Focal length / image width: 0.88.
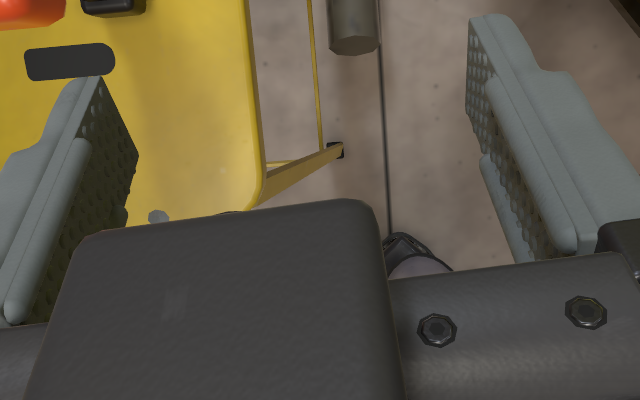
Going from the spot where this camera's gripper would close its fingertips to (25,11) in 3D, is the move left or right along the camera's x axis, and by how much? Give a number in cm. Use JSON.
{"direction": "left", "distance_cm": 11.9}

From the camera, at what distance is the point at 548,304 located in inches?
2.74

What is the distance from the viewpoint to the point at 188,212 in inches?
17.83

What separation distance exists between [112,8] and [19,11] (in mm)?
152

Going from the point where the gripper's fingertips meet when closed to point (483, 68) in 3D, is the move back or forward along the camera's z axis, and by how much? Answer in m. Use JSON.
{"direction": "back", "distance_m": 0.021}

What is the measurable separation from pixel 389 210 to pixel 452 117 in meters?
0.213

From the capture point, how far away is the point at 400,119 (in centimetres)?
107.1

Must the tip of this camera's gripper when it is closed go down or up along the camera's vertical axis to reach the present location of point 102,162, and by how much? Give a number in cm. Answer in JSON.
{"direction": "down", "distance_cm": 2.0}

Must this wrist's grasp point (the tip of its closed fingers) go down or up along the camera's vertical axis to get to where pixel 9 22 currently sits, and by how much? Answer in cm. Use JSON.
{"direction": "up", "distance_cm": 4.8}

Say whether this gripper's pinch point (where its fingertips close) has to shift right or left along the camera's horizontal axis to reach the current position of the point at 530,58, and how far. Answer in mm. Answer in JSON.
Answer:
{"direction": "right", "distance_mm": 55}

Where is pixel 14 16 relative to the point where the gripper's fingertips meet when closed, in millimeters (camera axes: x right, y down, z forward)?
(-124, -50, 91)

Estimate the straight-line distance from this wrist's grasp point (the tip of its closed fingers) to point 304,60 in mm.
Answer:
928

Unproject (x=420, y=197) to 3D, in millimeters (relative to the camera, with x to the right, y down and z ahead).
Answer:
(195, -5, 1103)

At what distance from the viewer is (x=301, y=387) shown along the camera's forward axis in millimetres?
43

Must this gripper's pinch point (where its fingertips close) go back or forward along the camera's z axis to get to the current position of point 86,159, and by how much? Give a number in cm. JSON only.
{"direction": "back", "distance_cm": 2.8}

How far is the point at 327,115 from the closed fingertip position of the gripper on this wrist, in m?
0.930

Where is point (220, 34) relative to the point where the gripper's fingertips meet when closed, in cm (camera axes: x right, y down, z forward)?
(-6.6, -9.3, 26.5)

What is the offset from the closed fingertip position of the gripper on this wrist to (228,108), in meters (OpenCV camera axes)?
(-0.062, -0.040, 0.277)

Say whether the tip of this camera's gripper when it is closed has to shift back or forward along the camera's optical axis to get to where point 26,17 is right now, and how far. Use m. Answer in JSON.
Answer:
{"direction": "forward", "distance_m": 0.096}
